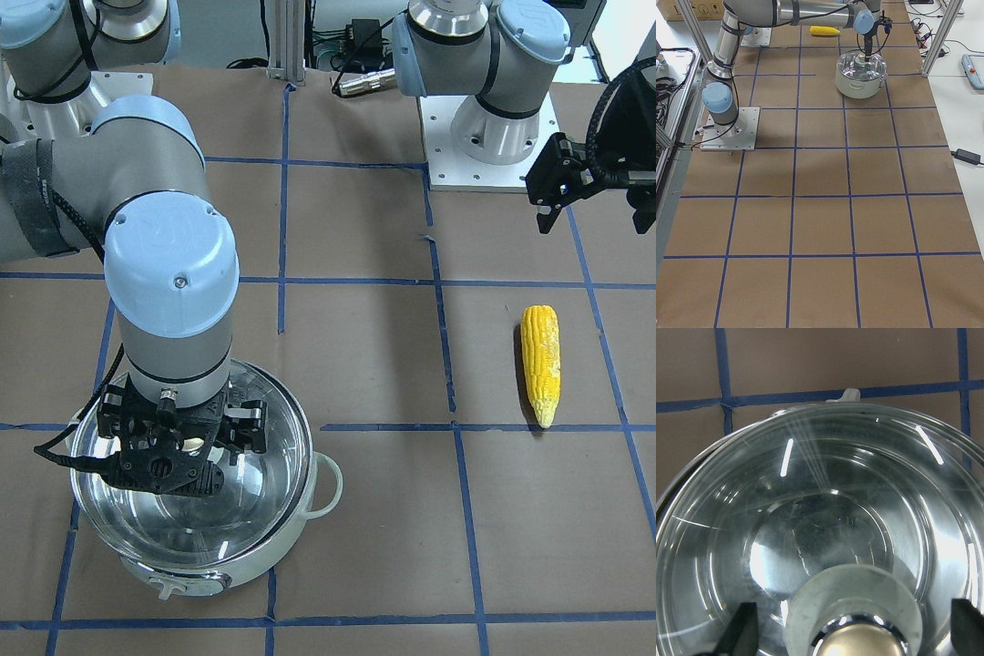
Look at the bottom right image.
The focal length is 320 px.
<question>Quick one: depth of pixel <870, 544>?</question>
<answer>That's 293 mm.</answer>
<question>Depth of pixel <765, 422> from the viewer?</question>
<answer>Approximately 177 mm.</answer>
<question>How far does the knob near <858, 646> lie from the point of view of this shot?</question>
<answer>It's 130 mm away.</answer>
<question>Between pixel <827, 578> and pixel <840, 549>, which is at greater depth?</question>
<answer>It would be pixel <840, 549>.</answer>
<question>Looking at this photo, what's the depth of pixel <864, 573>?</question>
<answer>Estimated at 156 mm.</answer>
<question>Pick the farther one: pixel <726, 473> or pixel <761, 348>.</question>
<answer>Pixel <761, 348> is further away.</answer>
